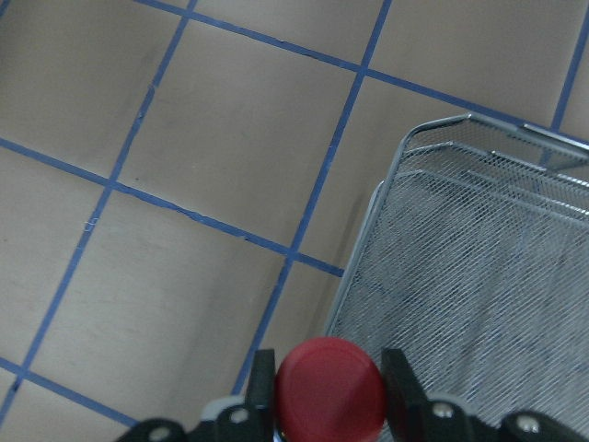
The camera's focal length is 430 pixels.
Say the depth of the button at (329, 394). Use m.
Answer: 0.138 m
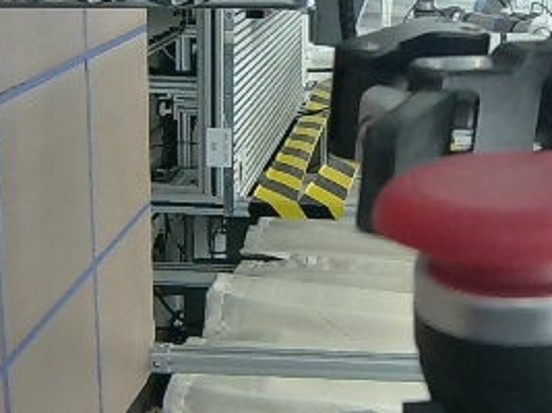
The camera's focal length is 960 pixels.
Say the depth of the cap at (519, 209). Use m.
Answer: 0.116 m
